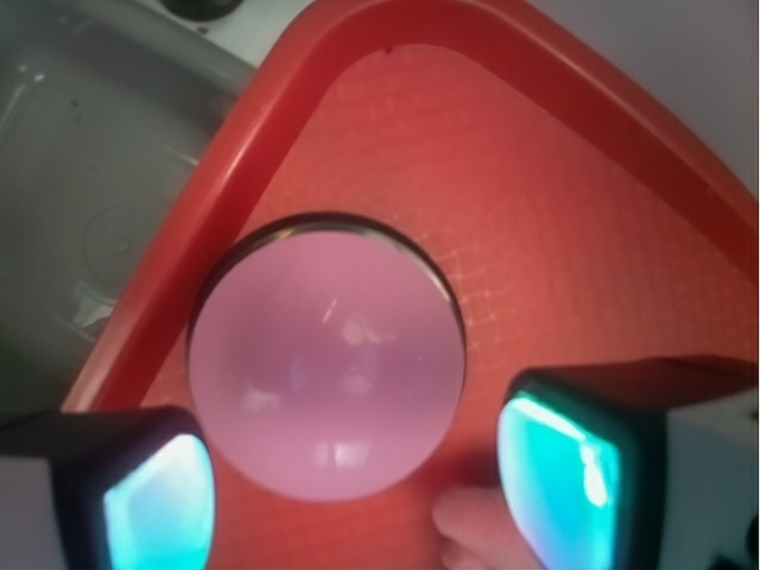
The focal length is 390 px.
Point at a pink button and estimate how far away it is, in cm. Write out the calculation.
Location: (325, 381)
Edge pixels: (188, 357), (464, 357)
Span in pixels = 464 - 188 = 276 px
Real span ≈ 6.9 cm
Depth = focal length * real span / span in pixels = 390 * 6.9 / 276 = 9.8 cm
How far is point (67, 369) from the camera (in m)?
0.181
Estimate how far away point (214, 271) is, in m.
0.114
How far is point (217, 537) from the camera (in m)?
0.127
